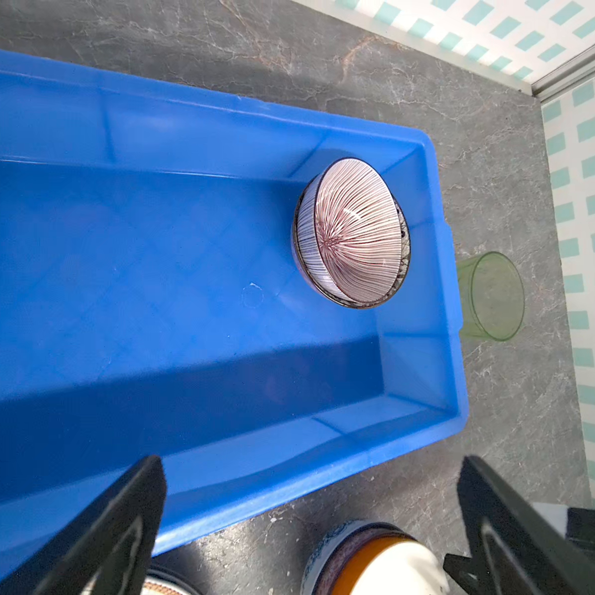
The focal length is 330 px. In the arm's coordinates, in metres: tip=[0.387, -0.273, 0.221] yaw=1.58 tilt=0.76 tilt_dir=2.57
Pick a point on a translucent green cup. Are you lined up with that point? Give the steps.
Translucent green cup: at (489, 279)
Spot straight below the gripper: (191, 389)
Offset right in the image: about 0.258 m
Offset up in the image: about 0.090 m
Image right, in the arm's axes = (cos(yaw), sin(yaw)) = (cos(1.58), sin(1.58)) = (-0.009, 1.000)
Image up, in the arm's axes = (-sin(yaw), cos(yaw)) = (-1.000, -0.009)
Move = offset right * image right + offset up * image up = 0.258 * (-0.009, 1.000) + 0.090 * (-1.000, -0.009) = (-0.092, 0.257) m
Goal = tip + move = (0.387, -0.273) + (-0.092, 0.257) = (0.295, -0.016) m
Distance to move = sqrt((-0.092)^2 + 0.257^2) = 0.273 m
Lined up (within 0.02 m)? 0.273 >= 0.02, so no
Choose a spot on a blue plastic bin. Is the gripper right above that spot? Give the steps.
Blue plastic bin: at (76, 315)
Spot straight below the gripper: (191, 389)
Offset right in the image: about -0.082 m
Offset up in the image: about 0.056 m
Image right, in the arm's axes = (cos(yaw), sin(yaw)) = (cos(1.58), sin(1.58)) = (-0.009, 1.000)
Image up, in the arm's axes = (-sin(yaw), cos(yaw)) = (-1.000, -0.009)
Move = offset right * image right + offset up * image up = -0.082 * (-0.009, 1.000) + 0.056 * (-1.000, -0.009) = (-0.055, -0.083) m
Goal = tip + move = (0.387, -0.273) + (-0.055, -0.083) = (0.332, -0.356) m
Distance to move = sqrt((-0.055)^2 + (-0.083)^2) = 0.100 m
Lined up (within 0.02 m)? 0.100 >= 0.02, so no
